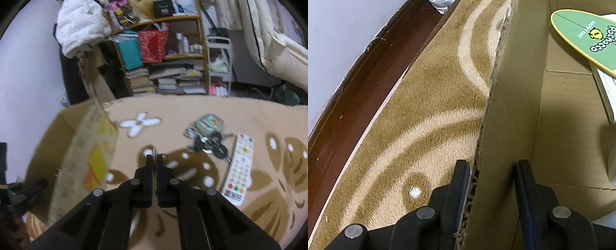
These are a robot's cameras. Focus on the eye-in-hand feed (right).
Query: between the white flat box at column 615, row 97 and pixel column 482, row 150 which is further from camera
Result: white flat box at column 615, row 97
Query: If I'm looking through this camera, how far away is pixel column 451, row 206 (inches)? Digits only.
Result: 3.4
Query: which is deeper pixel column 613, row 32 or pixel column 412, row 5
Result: pixel column 412, row 5
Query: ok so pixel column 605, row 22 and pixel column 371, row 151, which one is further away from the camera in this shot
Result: pixel column 371, row 151
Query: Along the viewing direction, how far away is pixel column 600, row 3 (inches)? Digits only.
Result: 7.0
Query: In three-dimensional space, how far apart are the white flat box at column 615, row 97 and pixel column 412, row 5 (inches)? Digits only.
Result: 43.0
